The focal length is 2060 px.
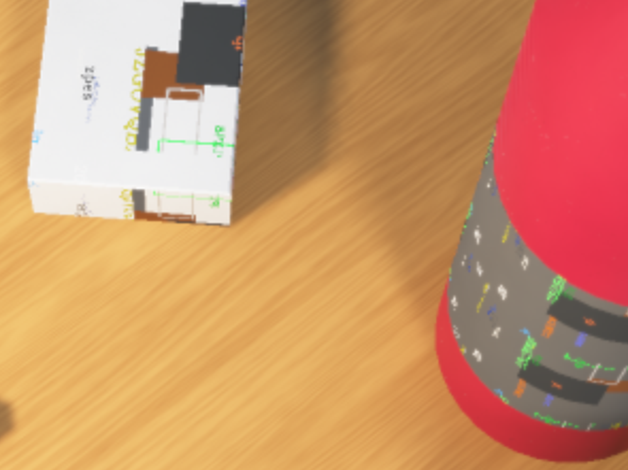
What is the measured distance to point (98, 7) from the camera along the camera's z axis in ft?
2.389

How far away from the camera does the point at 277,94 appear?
2.468 ft

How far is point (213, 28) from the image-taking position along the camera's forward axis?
2.386 ft

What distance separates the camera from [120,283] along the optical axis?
72.2 cm

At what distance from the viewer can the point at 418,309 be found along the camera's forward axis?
0.724m

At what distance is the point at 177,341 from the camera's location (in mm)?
716

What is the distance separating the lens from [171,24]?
727mm
